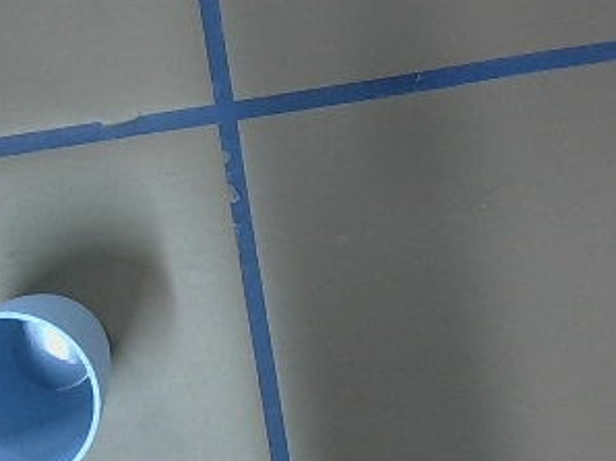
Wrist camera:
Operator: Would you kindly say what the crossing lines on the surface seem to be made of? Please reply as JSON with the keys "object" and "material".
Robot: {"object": "crossing lines", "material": "adhesive tape"}
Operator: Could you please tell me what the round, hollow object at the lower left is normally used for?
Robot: It looks like a cup, which is normally used for holding drinks.
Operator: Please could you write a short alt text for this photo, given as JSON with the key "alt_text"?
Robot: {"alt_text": "A blue cup at the lower left of a plain grey surface marked with crossing blue lines."}
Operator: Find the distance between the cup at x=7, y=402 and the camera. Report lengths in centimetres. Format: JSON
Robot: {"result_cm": 48.2}
